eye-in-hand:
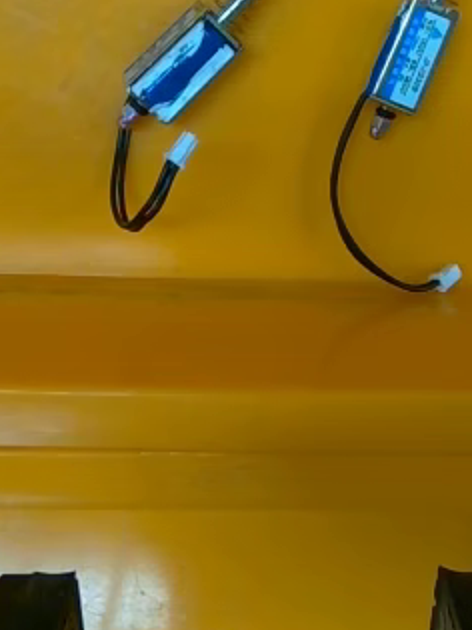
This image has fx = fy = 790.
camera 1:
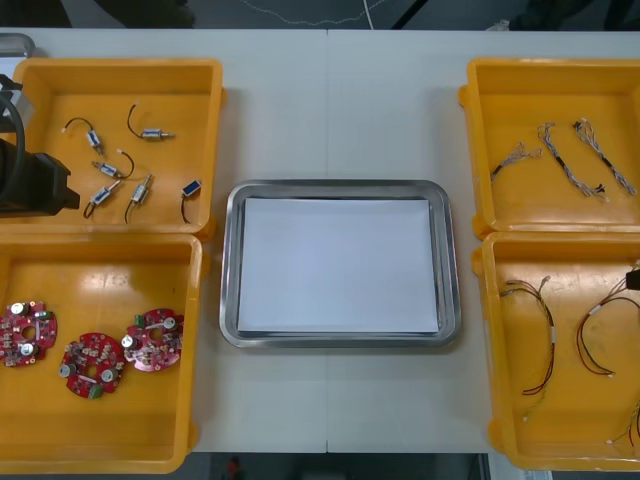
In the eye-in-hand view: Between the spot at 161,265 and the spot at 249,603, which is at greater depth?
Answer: spot at 249,603
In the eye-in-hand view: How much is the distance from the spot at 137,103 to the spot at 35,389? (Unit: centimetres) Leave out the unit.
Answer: 8.2
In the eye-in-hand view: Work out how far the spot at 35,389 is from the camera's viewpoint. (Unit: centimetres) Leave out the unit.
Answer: 17.7
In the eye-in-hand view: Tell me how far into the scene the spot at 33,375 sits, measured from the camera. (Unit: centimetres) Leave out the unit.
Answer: 18.1
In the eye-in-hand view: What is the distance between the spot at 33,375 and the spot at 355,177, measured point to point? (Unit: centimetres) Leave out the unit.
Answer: 10.5
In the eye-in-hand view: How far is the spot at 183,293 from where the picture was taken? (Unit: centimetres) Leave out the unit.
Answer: 23.0
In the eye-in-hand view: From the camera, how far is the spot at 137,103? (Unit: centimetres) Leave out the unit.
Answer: 20.9
